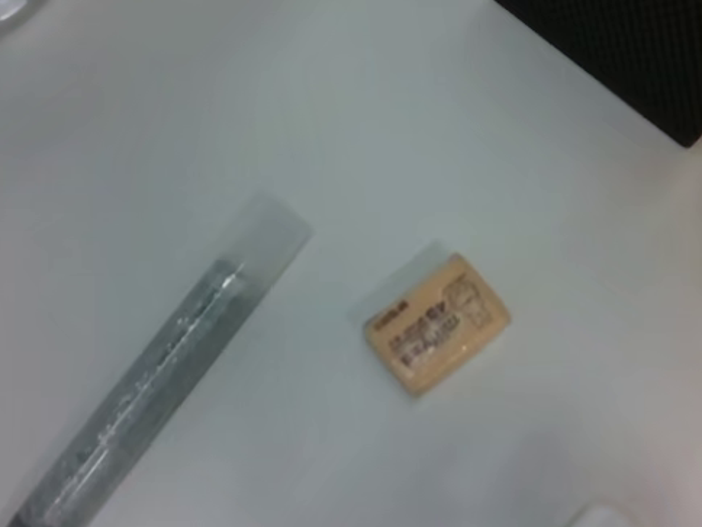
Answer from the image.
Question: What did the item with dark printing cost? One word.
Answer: Unknown

Question: How much distance separates the camera from the spot at [440, 324] in centimeters? Format: JSON
Answer: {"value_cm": 21.8}

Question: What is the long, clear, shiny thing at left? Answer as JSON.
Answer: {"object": "clear plastic sleeve or wrapper with something grey inside"}

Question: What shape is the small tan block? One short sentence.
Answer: It is rectangular with slightly rounded corners.

Question: What is the depth value of the point at [328, 37] in centimeters? Format: JSON
Answer: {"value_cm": 24.9}

Question: From this vantage point, how far off is the point at [517, 378] in centimeters? Format: JSON
Answer: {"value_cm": 22.2}

Question: From the camera, how far is the point at [6, 15] in centimeters? Format: JSON
Answer: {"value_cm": 24.8}

